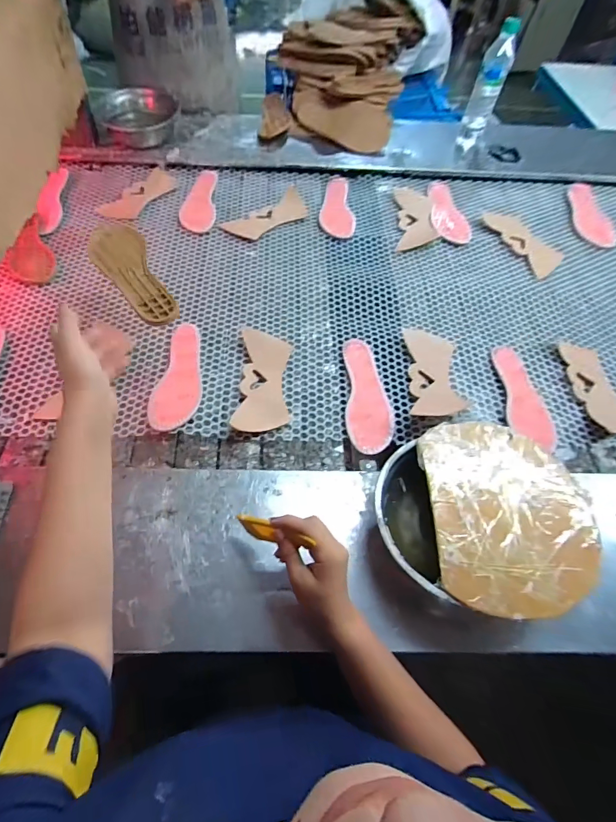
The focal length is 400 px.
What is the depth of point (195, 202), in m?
0.93
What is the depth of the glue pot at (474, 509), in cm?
52.1
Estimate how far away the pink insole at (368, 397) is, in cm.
68.2
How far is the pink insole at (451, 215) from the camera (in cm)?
94.5
